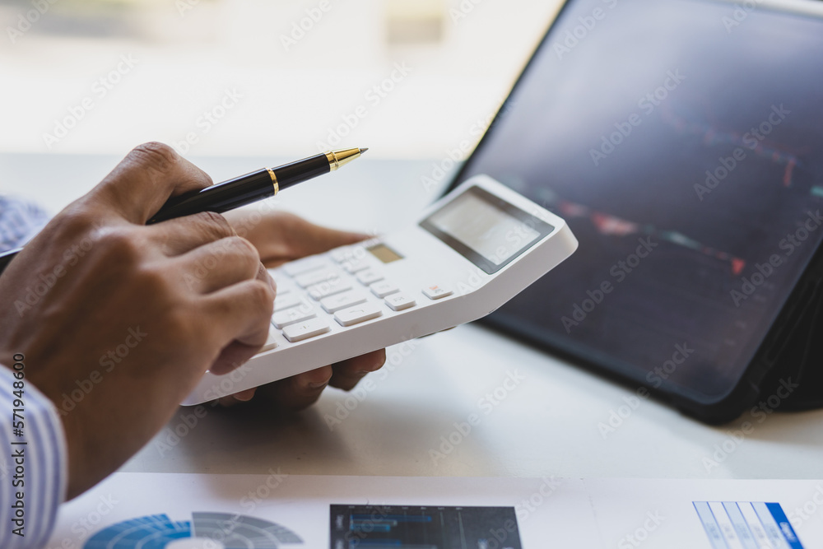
3D dist the point at <583, 383> to the calculator display screen located at <485, 228>: 0.068 meters
closer to viewer the point at <548, 153> vs the calculator display screen located at <485, 228>: the calculator display screen located at <485, 228>
nearest to cam (the white calculator located at <403, 284>|the point at <614, 72>): the white calculator located at <403, 284>
distance camera to the point at <658, 384>: 0.384 meters
the point at <583, 383> camera distance: 0.396 meters
d(the white calculator located at <403, 284>, the point at <548, 153>): 0.117 meters
the point at <614, 72> to the point at <658, 384> dist: 0.143 meters
